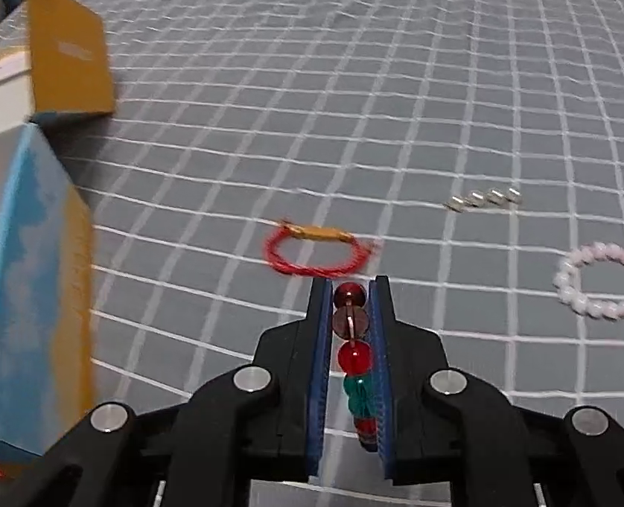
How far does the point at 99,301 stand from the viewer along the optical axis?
0.338 metres

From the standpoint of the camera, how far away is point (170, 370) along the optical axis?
0.298 m

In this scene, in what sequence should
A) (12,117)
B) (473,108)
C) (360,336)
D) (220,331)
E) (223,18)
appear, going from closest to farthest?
(360,336), (220,331), (473,108), (12,117), (223,18)

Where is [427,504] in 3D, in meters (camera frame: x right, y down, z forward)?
(0.061, 0.146, 0.229)

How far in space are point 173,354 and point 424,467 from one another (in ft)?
0.862

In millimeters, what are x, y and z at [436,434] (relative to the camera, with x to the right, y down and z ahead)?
(21, 32, 74)

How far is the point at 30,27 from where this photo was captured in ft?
0.888

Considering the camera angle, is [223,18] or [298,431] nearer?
[298,431]

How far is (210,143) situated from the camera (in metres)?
0.432

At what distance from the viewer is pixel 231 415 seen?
0.075 metres

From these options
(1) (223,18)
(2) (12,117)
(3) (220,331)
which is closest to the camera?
(3) (220,331)

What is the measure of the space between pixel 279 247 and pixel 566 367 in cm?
22.0

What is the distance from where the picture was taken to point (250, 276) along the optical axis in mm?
331

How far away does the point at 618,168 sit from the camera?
13.62 inches

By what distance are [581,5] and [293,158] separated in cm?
53.2

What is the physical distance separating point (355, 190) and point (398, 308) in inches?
4.51

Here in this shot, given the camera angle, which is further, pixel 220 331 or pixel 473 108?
pixel 473 108

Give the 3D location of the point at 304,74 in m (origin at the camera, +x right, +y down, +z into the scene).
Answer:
(-0.010, -0.202, 0.492)

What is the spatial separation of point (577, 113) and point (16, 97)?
0.666 m

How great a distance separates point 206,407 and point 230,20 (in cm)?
65.1

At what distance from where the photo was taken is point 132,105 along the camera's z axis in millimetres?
496

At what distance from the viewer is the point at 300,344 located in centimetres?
9.7

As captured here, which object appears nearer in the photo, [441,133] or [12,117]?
[441,133]
